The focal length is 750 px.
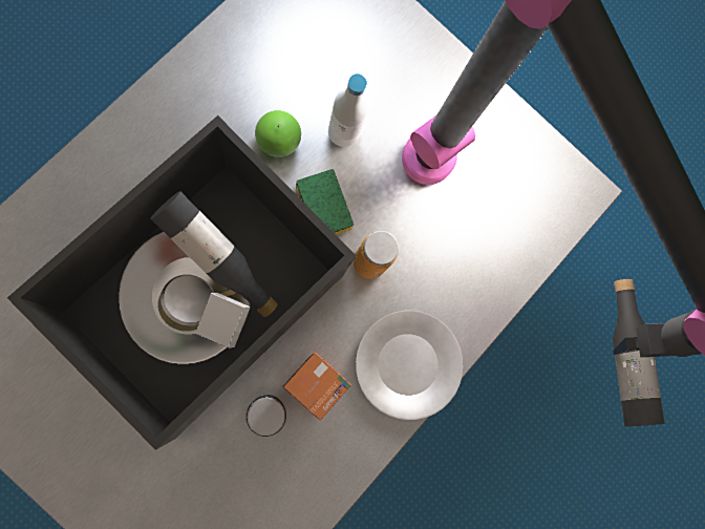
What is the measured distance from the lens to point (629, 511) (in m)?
2.173

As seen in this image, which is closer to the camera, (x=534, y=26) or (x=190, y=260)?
(x=534, y=26)

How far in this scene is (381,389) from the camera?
4.331 feet

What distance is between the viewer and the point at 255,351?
1100mm

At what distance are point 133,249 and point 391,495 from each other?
1.151 meters

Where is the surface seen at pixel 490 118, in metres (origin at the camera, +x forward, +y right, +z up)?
(1.430, 0.264, 0.281)

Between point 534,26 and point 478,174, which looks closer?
point 534,26

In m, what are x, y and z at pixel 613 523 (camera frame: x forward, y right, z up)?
(2.163, 0.760, -0.754)

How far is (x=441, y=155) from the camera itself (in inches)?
48.92

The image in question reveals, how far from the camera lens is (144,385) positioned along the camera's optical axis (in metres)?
1.286

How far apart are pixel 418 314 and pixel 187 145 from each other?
494mm

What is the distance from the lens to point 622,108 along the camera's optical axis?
78.7cm

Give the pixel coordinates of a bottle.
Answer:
[348, 111]

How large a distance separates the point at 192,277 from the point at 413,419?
451 mm

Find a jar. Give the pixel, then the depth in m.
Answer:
(376,254), 1.212 m

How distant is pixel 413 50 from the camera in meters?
1.435

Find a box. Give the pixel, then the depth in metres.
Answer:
(222, 320), 1.142 metres

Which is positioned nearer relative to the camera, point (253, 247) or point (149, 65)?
point (253, 247)

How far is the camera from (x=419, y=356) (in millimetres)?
1341

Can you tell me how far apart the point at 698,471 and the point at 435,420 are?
815 mm
